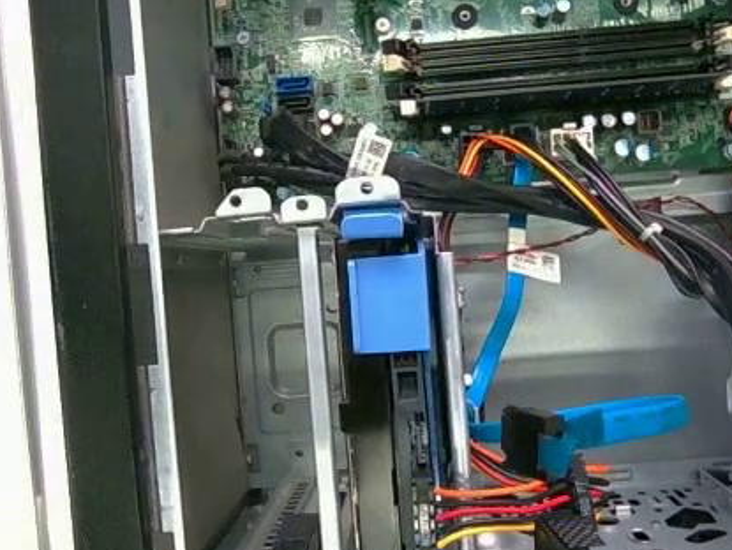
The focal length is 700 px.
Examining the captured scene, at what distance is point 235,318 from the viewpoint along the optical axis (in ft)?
1.146

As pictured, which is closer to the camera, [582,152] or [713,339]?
[582,152]

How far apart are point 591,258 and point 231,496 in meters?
0.201

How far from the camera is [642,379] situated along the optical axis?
339 millimetres

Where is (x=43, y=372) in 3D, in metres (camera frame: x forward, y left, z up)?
(0.363, 0.166, -0.050)

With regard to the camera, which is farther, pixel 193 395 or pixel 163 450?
pixel 193 395

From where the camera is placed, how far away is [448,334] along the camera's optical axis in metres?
0.199

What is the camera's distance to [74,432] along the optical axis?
0.179 m

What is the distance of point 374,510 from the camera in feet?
0.641

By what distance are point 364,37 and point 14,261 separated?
21.1 cm

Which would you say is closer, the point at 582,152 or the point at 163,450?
the point at 163,450

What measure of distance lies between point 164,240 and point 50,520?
236 mm

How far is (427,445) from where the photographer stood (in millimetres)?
196

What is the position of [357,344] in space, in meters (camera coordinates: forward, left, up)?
(0.189, 0.002, -0.019)

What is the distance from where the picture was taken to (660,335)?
338 mm

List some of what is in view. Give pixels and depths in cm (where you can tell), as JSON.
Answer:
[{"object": "blue data cable", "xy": [600, 422]}, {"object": "disk", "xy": [392, 427], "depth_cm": 19.7}]

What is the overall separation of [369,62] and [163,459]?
0.702ft

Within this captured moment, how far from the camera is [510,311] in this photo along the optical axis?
0.274 meters
